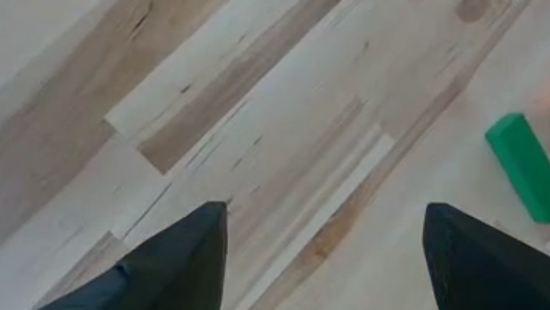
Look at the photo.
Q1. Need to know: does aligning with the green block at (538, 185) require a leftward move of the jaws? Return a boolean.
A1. False

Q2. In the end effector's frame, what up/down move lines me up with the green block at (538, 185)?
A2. Down by 3.5 inches

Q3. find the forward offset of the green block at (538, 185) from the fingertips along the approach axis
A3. Approx. 8.4 inches

